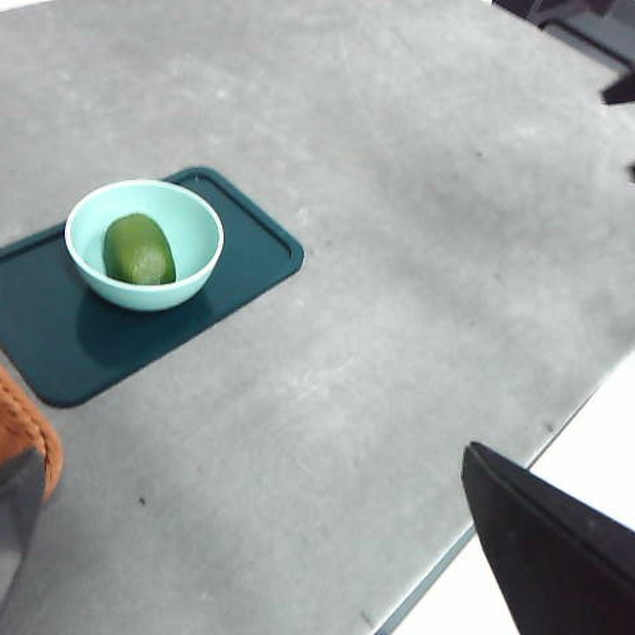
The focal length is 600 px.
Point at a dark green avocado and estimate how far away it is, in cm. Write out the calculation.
Position in the image: (138, 250)
Edge pixels: (103, 256), (170, 245)
Apparent span = √((170 − 103)² + (256 − 245)²) = 68 px
Actual span ≈ 5.3 cm
Distance from the camera = focal length × actual span ÷ apparent span = 600 × 5.3 ÷ 68 = 46.8 cm
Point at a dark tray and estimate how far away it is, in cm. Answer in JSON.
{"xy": [246, 238], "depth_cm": 56.1}
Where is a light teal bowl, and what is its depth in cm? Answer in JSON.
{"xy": [89, 218], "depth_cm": 49.1}
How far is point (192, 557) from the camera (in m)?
0.379
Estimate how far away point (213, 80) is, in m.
0.726
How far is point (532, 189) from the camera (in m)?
0.675
